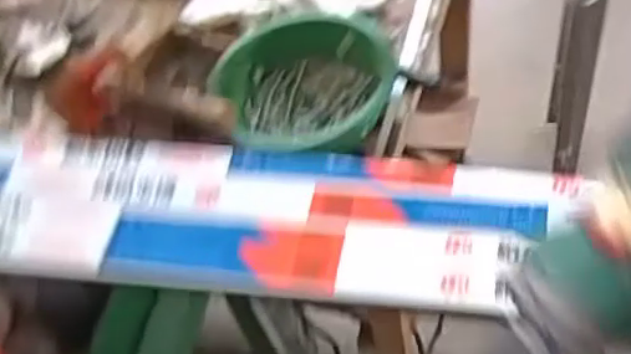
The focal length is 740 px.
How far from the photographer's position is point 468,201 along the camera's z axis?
0.473 metres

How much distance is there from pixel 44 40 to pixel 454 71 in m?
0.669

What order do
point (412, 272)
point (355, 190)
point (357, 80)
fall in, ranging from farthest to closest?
1. point (357, 80)
2. point (355, 190)
3. point (412, 272)

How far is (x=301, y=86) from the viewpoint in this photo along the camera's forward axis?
3.120ft

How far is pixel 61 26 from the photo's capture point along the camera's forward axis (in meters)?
1.092

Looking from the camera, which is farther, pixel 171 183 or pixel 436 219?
pixel 171 183

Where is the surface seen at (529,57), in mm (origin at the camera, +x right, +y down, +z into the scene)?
(458, -256, 1542)

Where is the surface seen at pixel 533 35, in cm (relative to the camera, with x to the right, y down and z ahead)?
(45.7, -29.8, 150.9)

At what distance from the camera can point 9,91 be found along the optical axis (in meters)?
1.051

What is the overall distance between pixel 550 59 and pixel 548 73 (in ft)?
0.123

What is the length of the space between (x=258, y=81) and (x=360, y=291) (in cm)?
57.5

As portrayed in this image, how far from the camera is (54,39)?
1.075m

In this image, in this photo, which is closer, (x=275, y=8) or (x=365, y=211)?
(x=365, y=211)

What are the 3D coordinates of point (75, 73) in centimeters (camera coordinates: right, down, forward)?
(-31.8, -13.8, 102.3)

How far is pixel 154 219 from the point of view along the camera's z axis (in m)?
0.510

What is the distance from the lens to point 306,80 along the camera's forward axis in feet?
3.138

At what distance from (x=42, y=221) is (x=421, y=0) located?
69.0 cm

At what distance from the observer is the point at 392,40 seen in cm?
99.7

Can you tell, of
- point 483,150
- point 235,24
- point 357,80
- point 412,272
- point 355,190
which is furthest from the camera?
point 483,150

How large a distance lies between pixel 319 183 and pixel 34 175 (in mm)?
205

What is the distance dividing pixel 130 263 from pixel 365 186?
157 mm

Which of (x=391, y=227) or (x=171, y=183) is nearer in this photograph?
(x=391, y=227)

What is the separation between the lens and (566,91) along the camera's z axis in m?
1.034
